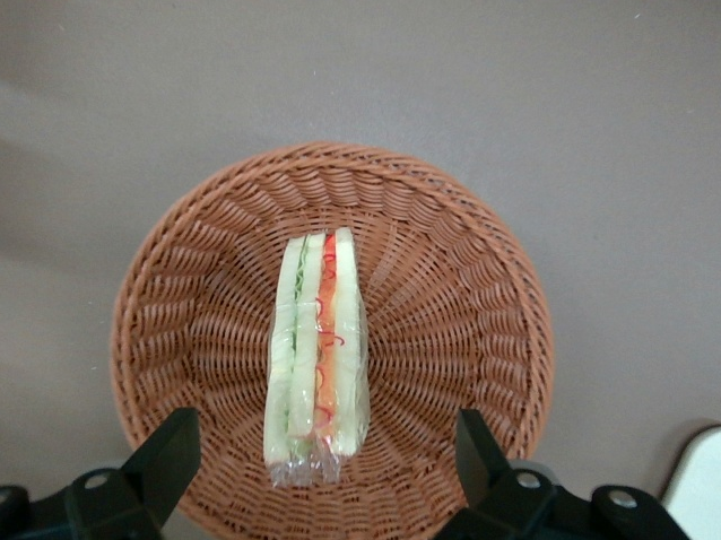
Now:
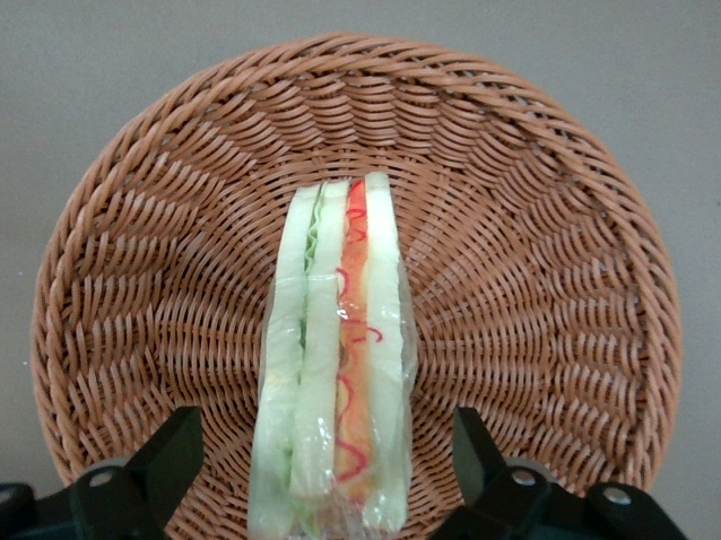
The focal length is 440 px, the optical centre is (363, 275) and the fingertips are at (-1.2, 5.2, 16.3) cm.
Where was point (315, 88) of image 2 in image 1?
[299, 176]
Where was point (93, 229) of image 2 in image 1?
[151, 274]
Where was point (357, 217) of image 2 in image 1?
[330, 260]
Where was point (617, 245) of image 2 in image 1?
[506, 275]
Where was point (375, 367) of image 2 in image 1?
[339, 361]
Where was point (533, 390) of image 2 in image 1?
[465, 377]
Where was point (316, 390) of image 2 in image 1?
[302, 375]
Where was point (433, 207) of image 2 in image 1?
[386, 248]
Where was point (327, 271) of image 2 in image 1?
[309, 300]
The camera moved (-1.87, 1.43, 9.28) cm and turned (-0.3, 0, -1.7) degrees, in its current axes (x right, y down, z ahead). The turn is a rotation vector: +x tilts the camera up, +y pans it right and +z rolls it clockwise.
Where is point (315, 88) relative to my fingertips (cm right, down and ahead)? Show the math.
In image 1: (299, 176)
Lens distortion: small
With the camera's turn undone = (299, 176) rotated by (0.3, 0, 1.7) degrees = (302, 172)
Disparity in y = 172 - 88 = 84 px
Pixels from centre = 172 - 275 = -103 px
Depth = (focal length · move down - pixels from centre · move ahead) / disparity = (440 · 1.43 - (-103) · 9.28) / 84 = (629.2 - (-955.84)) / 84 = 1585.04 / 84 = 18.9 cm
Right of the camera = (x - centre x) · depth / focal length = (315 - 363) · 18.9 / 440 = -2.1 cm
Down from the camera = (y - centre y) · depth / focal length = (88 - 275) · 18.9 / 440 = -8.0 cm
Offset = (right, down, depth) - fingertips = (-2.1, -8.0, 18.9) - (-1.2, 5.2, 16.3) = (-0.9, -13.2, 2.6) cm
Between the fingers? no
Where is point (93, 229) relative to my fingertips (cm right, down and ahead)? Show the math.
In image 1: (151, 274)
Lens distortion: small
With the camera's turn undone = (151, 274) rotated by (0.3, 0, 1.7) degrees = (151, 265)
Disparity in x = 151 - 93 = 58 px
Pixels from centre = 151 - 363 = -212 px
Depth = (focal length · move right - pixels from centre · move ahead) / disparity = (440 · (-1.87) - (-212) · 9.28) / 58 = (-822.8 - (-1967.36)) / 58 = 1144.56 / 58 = 19.7 cm
Right of the camera ≈ -12.2 cm
Down from the camera ≈ -2.1 cm
Offset = (right, down, depth) - fingertips = (-12.2, -2.1, 19.7) - (-1.2, 5.2, 16.3) = (-11.0, -7.3, 3.4) cm
Between the fingers? no
